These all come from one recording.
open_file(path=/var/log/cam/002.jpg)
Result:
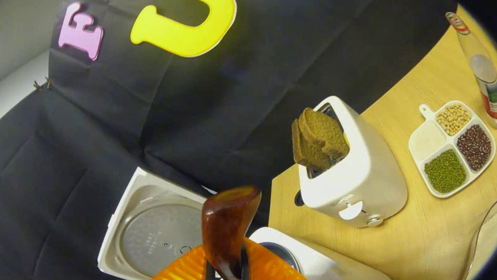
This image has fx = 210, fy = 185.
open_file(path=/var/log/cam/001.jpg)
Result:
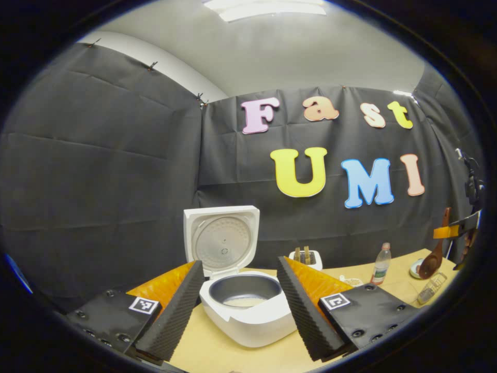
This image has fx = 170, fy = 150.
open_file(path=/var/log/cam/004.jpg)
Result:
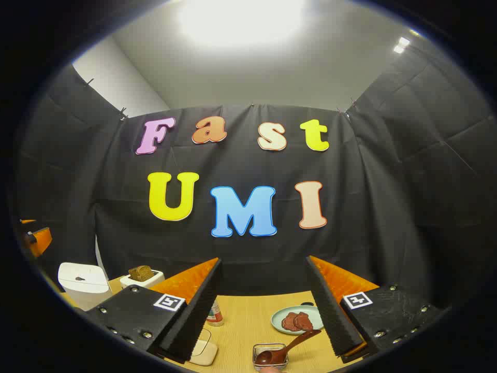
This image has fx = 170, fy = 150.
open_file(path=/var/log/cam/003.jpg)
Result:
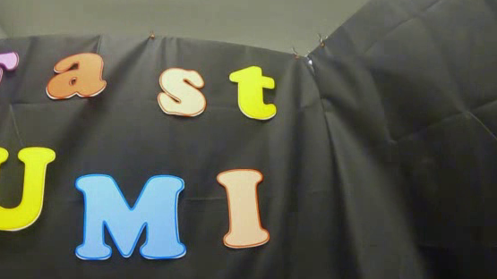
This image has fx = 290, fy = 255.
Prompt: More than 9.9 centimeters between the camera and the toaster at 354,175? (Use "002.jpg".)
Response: Yes

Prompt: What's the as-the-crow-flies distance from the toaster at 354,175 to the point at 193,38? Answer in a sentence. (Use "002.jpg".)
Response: The actual distance between the toaster at 354,175 and the point at 193,38 is close to 55.5 centimeters.

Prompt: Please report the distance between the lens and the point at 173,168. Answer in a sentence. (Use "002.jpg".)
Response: Along the camera's viewing axis, the point at 173,168 is 85.2 centimeters out.

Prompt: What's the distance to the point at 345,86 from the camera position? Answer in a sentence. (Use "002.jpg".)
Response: The camera is separated from the point at 345,86 by 56.5 centimeters.

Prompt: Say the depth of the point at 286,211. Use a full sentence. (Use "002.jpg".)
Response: The camera's distance to the point at 286,211 comes out to 54.7 centimeters.

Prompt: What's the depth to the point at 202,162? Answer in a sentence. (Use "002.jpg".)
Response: The point at 202,162 lies at roughly 81.8 centimeters from the camera.

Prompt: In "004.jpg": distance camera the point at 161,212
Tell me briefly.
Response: The point at 161,212 sits 84.8 centimeters from the camera.

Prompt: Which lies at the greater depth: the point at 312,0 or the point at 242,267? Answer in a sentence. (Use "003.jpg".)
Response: Comparing the point at 312,0 with the point at 242,267, the object at greater depth is the point at 312,0.

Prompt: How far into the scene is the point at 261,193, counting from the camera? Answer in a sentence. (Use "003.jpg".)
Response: The z-distance from the camera to the point at 261,193 is 99.0 centimeters.

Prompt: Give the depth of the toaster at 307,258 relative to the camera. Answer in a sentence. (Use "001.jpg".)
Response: From the lens, the toaster at 307,258 is about 57.0 centimeters away.

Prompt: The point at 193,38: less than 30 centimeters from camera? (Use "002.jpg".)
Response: No

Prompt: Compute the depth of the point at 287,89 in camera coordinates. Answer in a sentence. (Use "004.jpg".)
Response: The distance between the lens and the point at 287,89 is 195.6 centimeters.

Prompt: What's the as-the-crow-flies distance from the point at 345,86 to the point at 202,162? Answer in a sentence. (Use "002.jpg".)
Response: The actual distance between the point at 345,86 and the point at 202,162 is close to 63.6 centimeters.

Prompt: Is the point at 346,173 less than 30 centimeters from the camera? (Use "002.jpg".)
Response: Yes

